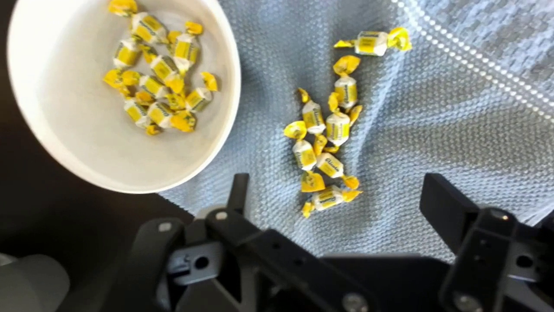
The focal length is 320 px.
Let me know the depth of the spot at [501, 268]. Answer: 0.083 meters
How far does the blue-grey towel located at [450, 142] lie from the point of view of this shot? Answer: 0.258 meters
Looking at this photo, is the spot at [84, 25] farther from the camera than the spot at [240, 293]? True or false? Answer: true
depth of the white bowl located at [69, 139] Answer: 0.237 meters
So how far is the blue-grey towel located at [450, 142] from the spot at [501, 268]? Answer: 0.198 meters
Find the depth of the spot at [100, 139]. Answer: 0.253 meters
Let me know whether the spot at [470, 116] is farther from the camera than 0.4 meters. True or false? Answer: false
